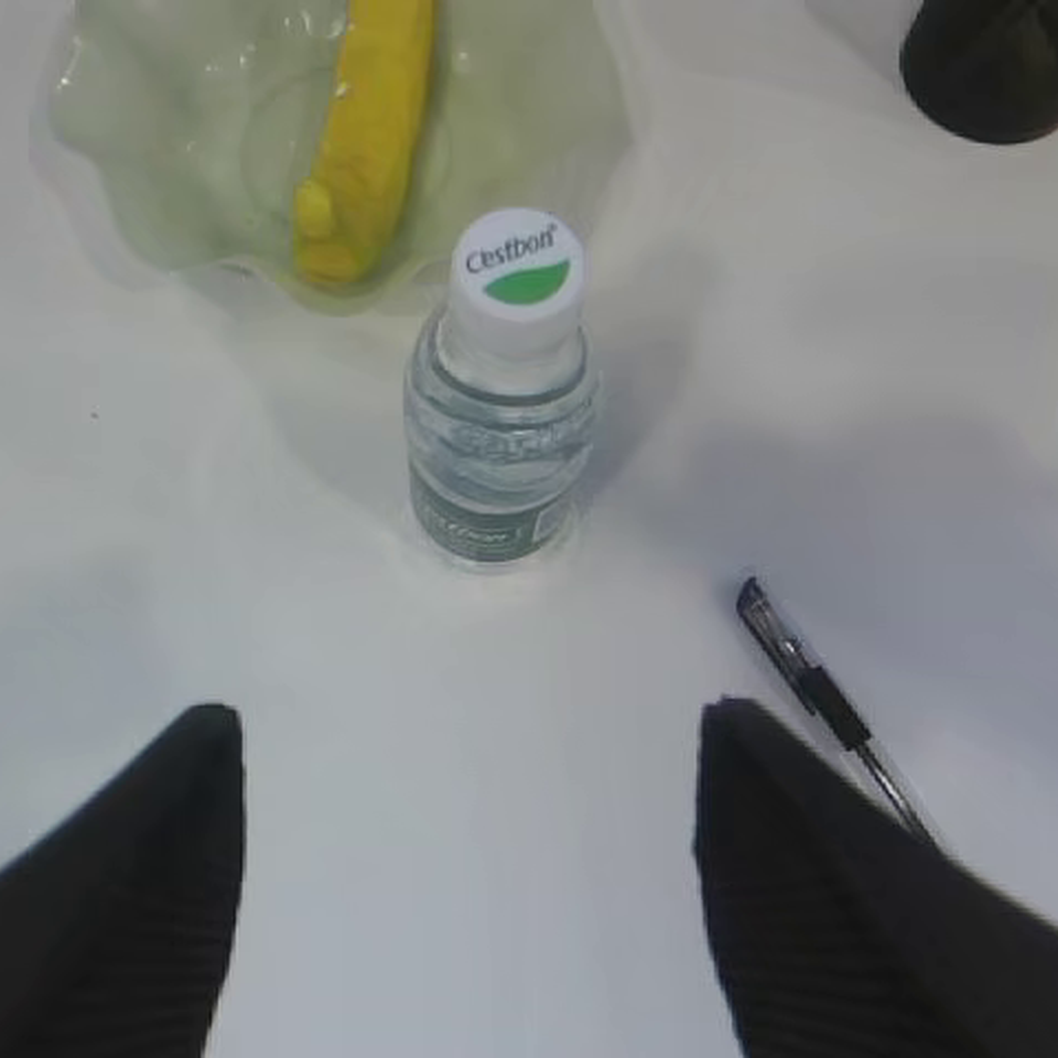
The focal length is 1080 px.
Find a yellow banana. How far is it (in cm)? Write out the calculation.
Location: (351, 197)
Endpoints: (325, 129), (415, 151)
Apparent size = √((415 - 325)² + (151 - 129)²) = 93 px
Real size ≈ 3.7 cm
Distance from the camera = focal length · real size / apparent size = 1080 · 3.7 / 93 = 43.0 cm
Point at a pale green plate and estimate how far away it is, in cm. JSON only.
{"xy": [195, 100], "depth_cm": 46.8}
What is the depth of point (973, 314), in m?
0.442
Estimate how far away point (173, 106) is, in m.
0.459
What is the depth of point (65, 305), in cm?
44.8
